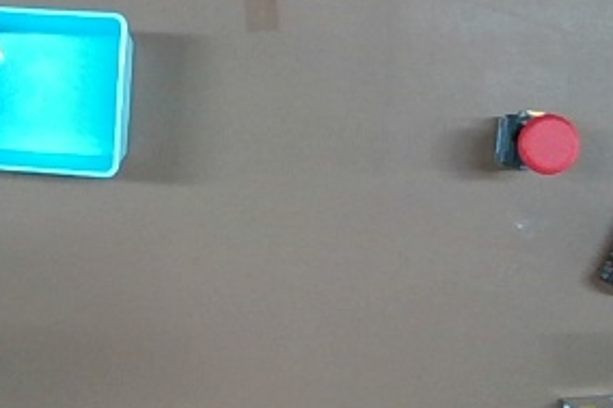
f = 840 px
Q: If the blue bin at (x=16, y=89) were knocked straight sideways toward the closer of the photo's left and right edges, which edge would it head for, left or right? Return JSON.
A: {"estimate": "left"}
Q: If an object sitting exactly at the photo's centre swapped places with the red button at (x=549, y=139), which way would the red button at (x=549, y=139) move, left or right? Return JSON.
A: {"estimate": "left"}
Q: If you were moving the blue bin at (x=16, y=89) instead, would you move it right or left, as the camera sees it, to put it dead centre? Return JSON.
A: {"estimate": "right"}
